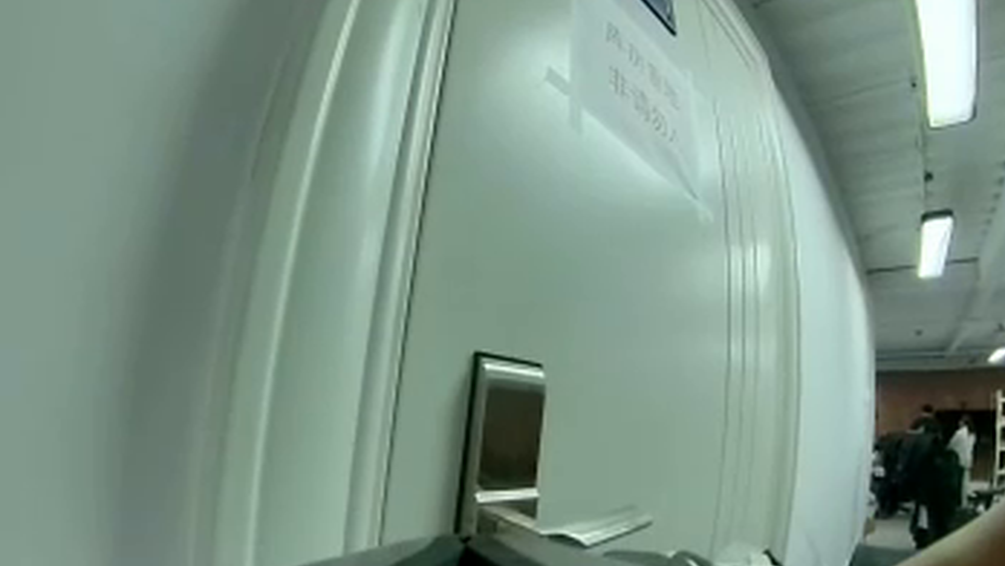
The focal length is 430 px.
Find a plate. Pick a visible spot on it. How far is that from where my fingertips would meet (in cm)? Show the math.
Where the fingertips would meet: pixel (473, 508), depth ≈ 11.0 cm
Plate: pixel (506, 431), depth ≈ 31.4 cm
Forward = object depth - fingertip depth = 31.4 - 11.0 = 20.4 cm
Right of the fingertips ≈ 3.9 cm
Down from the fingertips ≈ 3.8 cm
Total distance = sqrt(forward^2 + right^2 + down^2) = sqrt(20.4^2 + 3.9^2 + 3.8^2) = 21.1 cm
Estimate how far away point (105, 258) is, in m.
0.176
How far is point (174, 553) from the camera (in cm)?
18.1
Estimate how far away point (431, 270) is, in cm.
29.5
